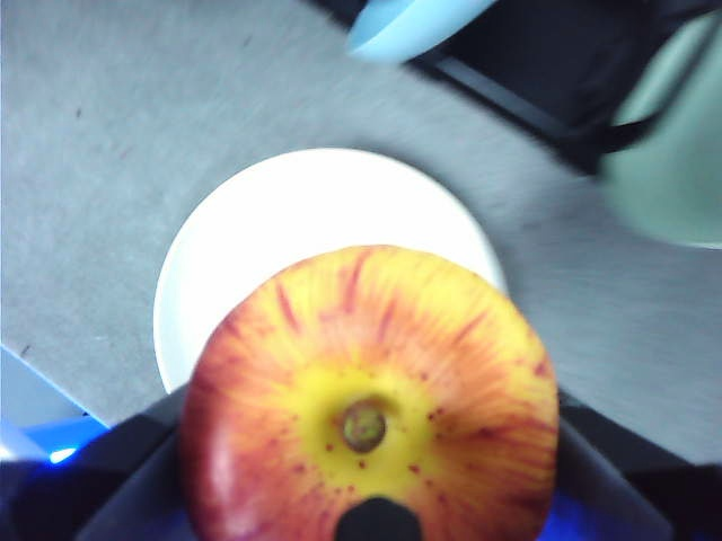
Input: Find a plate. Give the pixel, then the depth in millimeters. Don't guess: give skip if it isn't shown.
Output: (316, 224), 315 millimetres
Input: what is distance of the surface at (320, 153) to the camera
I need it in millimeters.
Output: 298
Input: Give a pixel on the apple, and its distance along the optical axis in millimeters. Don't guess: give skip if it isn't shown.
Output: (371, 400), 87 millimetres
